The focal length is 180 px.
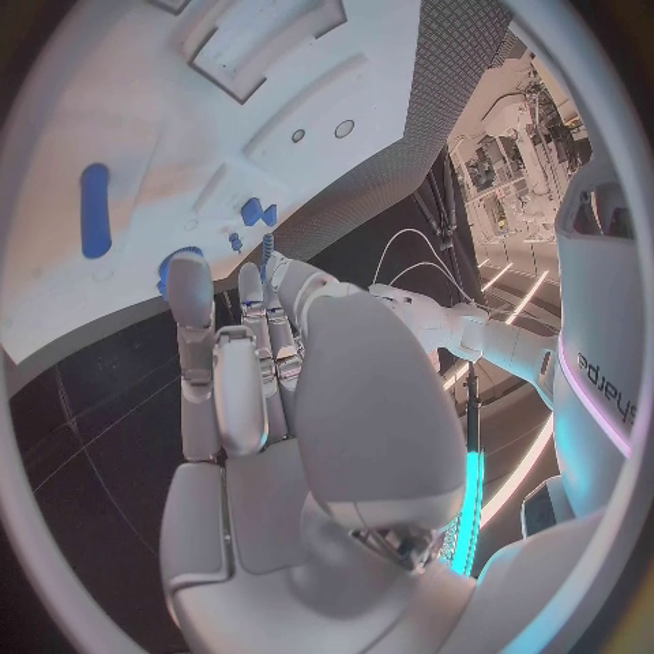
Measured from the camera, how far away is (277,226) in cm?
29.9

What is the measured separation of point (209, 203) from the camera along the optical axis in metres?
0.146

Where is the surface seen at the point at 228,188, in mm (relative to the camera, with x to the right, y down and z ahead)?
(-88, -107, 145)

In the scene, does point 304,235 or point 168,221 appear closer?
point 168,221

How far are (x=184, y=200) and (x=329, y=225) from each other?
1.262ft

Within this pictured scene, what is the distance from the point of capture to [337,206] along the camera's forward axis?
36.1 cm

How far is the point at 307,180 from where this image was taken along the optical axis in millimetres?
210

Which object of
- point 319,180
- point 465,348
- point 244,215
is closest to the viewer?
point 244,215

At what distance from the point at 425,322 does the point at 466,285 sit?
4.162 ft

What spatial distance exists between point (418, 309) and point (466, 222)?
133.7cm

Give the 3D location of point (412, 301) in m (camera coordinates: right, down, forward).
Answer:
(0.172, -0.038, 0.317)

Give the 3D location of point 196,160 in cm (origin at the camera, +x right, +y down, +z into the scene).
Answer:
(-9.1, -9.9, 9.6)

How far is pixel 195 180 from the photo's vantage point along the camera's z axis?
4.39 inches

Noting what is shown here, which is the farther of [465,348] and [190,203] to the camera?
[465,348]

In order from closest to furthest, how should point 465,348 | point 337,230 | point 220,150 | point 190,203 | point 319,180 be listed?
point 220,150
point 190,203
point 319,180
point 465,348
point 337,230

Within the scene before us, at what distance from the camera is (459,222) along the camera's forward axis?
1.049m

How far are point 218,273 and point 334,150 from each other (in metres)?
0.271

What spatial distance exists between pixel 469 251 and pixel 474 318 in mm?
1153

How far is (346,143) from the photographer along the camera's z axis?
17.0 cm

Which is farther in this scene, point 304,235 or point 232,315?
point 232,315

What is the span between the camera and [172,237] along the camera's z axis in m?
0.149

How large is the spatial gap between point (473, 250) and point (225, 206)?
1645mm

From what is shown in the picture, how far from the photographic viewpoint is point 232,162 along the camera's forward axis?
121mm
